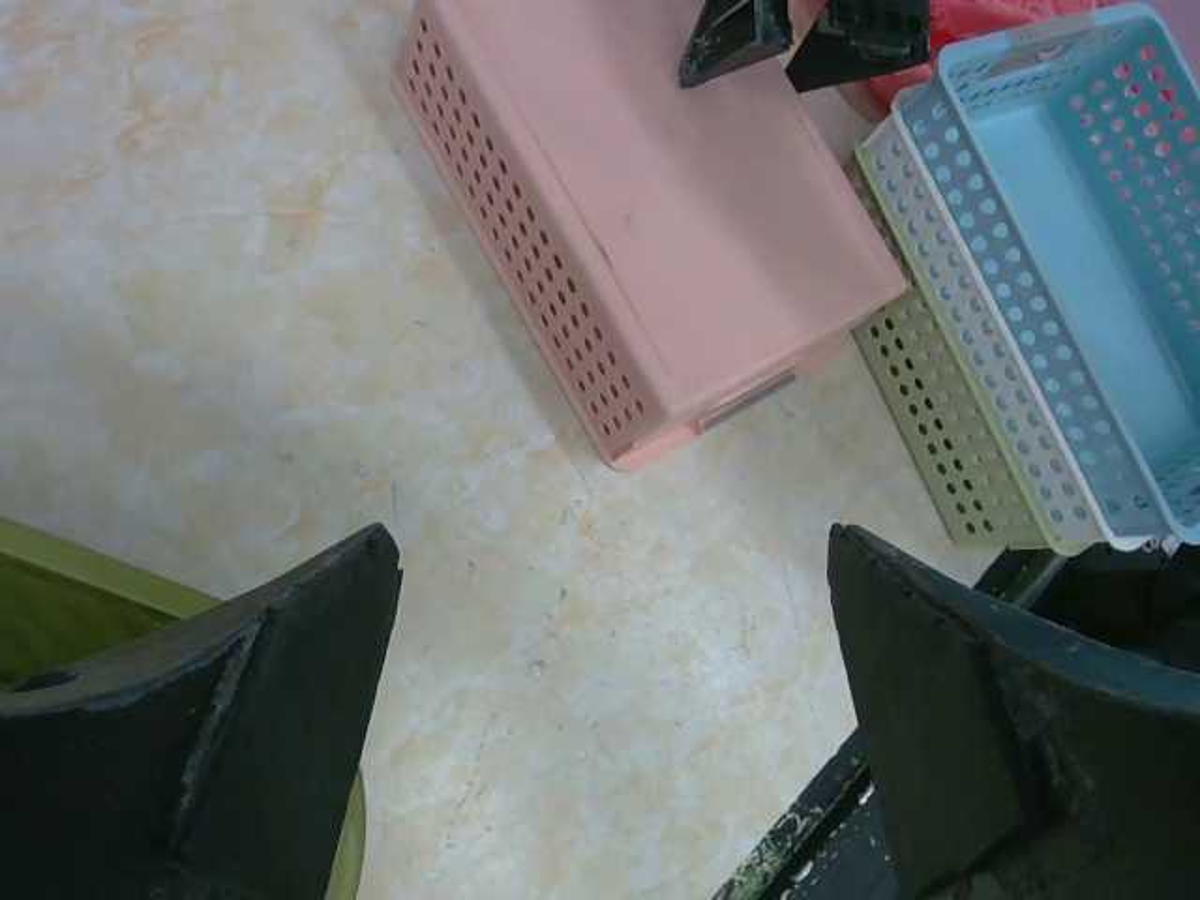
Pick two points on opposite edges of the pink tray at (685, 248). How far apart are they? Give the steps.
True size ≈ 20.7 cm
Edges: (489, 256), (788, 87)
Size in pixels = √((788 - 489)² + (256 - 87)²) = 343 px
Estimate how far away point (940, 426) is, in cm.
48.5
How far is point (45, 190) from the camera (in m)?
0.37
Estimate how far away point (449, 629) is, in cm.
39.3
